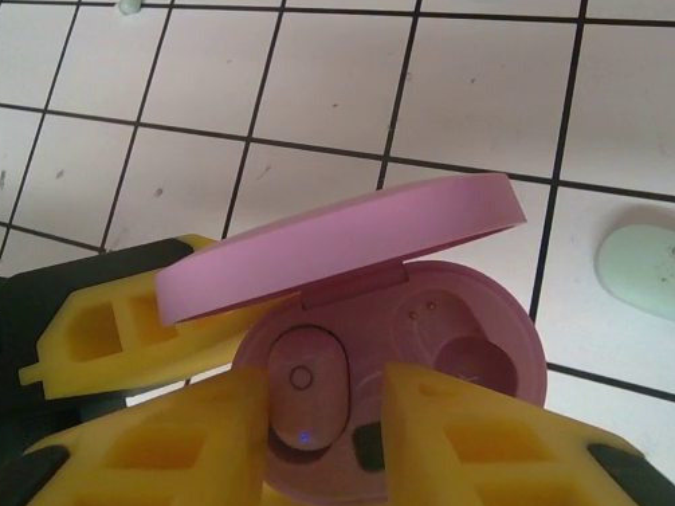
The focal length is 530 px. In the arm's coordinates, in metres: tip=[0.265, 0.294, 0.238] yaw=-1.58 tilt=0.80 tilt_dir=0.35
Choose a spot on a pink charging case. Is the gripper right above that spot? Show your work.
Pink charging case: pixel (474, 332)
Spot straight below the gripper: (328, 390)
Offset right in the picture ≈ 0.025 m
Offset up in the picture ≈ 0.009 m
Picture right, in the arm's axes = (cos(yaw), sin(yaw)) = (cos(-1.58), sin(-1.58)) = (-0.009, -1.000)
Picture up, in the arm's axes = (-sin(yaw), cos(yaw)) = (1.000, -0.009)
Move = offset right × picture right + offset up × picture up = 0.025 × (-0.009, -1.000) + 0.009 × (1.000, -0.009) = (0.009, -0.025) m
Goal = tip + move = (0.265, 0.294) + (0.009, -0.025) = (0.274, 0.269) m
Distance to move = √(0.009² + (-0.025)²) = 0.027 m
Lined up (within 0.02 m)? 0.027 ≥ 0.02, so no
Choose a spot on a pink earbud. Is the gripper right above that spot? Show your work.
Pink earbud: pixel (306, 385)
Spot straight below the gripper: (328, 390)
Offset right in the picture ≈ -0.004 m
Offset up in the picture ≈ 0.000 m
Picture right, in the arm's axes = (cos(yaw), sin(yaw)) = (cos(-1.58), sin(-1.58)) = (-0.009, -1.000)
Picture up, in the arm's axes = (-sin(yaw), cos(yaw)) = (1.000, -0.009)
Move = offset right × picture right + offset up × picture up = -0.004 × (-0.009, -1.000) + 0.000 × (1.000, -0.009) = (0.000, 0.004) m
Goal = tip + move = (0.265, 0.294) + (0.000, 0.004) = (0.265, 0.298) m
Distance to move = √(0.000² + 0.004²) = 0.004 m
Lined up (within 0.02 m)? 0.004 < 0.02, so yes
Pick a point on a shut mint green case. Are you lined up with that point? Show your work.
Shut mint green case: pixel (667, 271)
Spot straight below the gripper: (328, 390)
Offset right in the picture ≈ 0.102 m
Offset up in the picture ≈ 0.038 m
Picture right, in the arm's axes = (cos(yaw), sin(yaw)) = (cos(-1.58), sin(-1.58)) = (-0.009, -1.000)
Picture up, in the arm's axes = (-sin(yaw), cos(yaw)) = (1.000, -0.009)
Move = offset right × picture right + offset up × picture up = 0.102 × (-0.009, -1.000) + 0.038 × (1.000, -0.009) = (0.037, -0.102) m
Goal = tip + move = (0.265, 0.294) + (0.037, -0.102) = (0.302, 0.192) m
Distance to move = √(0.037² + (-0.102)²) = 0.109 m
Lined up (within 0.02 m)? 0.109 ≥ 0.02, so no
